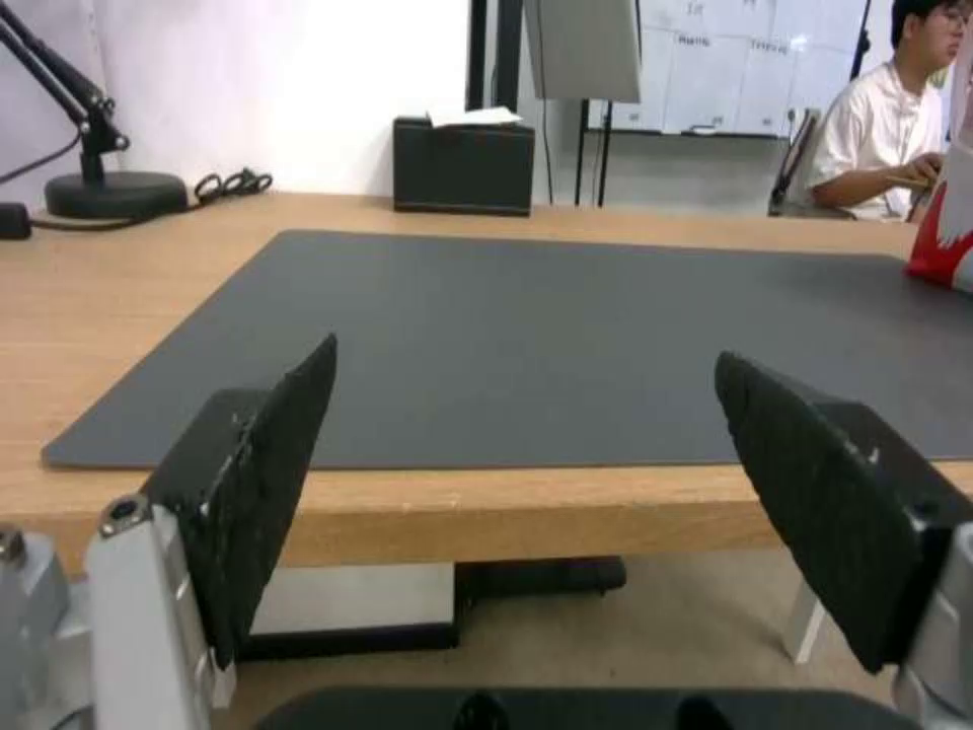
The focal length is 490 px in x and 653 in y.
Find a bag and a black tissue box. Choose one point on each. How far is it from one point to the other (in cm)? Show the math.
Bag: pixel (944, 241), depth: about 54.0 cm
Black tissue box: pixel (471, 168), depth: about 68.6 cm
Offset across the image: about 53.7 cm
Depth offset = 68.6 - 54.0 = 14.6 cm
Total distance = sqrt(offset across the image^2 + depth offset^2) = sqrt(53.7^2 + 14.6^2) = 55.6 cm
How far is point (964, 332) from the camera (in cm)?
44.4
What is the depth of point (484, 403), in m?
0.28
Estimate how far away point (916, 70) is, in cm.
185.4
